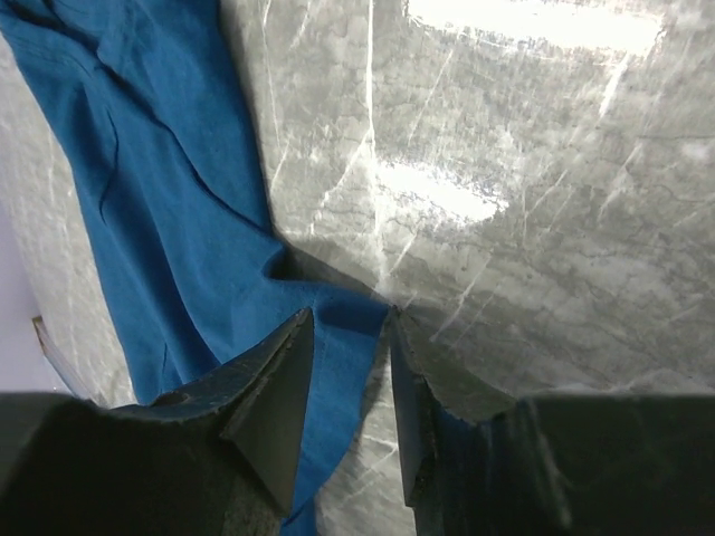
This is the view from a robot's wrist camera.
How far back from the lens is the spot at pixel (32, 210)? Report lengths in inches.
17.8 inches
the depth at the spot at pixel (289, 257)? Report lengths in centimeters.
18.0 centimeters
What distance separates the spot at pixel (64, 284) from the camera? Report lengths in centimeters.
47.2 centimeters
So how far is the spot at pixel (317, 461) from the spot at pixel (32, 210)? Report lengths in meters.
0.437 meters
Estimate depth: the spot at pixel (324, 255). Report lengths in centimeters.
16.5 centimeters
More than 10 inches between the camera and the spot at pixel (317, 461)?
Nope
